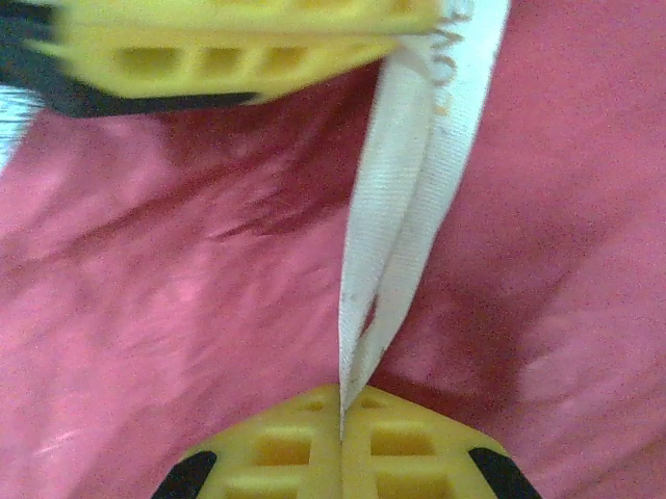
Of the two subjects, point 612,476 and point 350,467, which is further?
point 612,476

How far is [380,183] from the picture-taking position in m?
0.09

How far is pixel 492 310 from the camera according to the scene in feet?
0.31

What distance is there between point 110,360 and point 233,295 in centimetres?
3.9

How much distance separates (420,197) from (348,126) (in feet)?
0.09

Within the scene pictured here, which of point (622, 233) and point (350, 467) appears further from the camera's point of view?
point (622, 233)

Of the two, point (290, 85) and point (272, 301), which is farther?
point (272, 301)

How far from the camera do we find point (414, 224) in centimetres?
9.1

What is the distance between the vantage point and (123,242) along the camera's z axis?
0.11m

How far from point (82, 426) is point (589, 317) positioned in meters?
0.13

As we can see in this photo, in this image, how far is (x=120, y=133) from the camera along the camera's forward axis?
10.2 centimetres

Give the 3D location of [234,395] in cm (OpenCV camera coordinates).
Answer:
(-2.7, 3.9, 10.7)

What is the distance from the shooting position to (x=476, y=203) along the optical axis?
3.63 inches

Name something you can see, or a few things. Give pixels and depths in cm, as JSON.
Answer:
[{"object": "paper", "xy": [157, 311], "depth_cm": 10.9}, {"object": "ribbon", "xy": [401, 224], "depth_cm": 9.0}]

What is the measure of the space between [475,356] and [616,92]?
0.07m

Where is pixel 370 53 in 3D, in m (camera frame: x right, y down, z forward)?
(0.007, -0.038, 0.078)

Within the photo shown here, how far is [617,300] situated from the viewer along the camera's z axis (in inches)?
3.63

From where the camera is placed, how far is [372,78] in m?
0.10
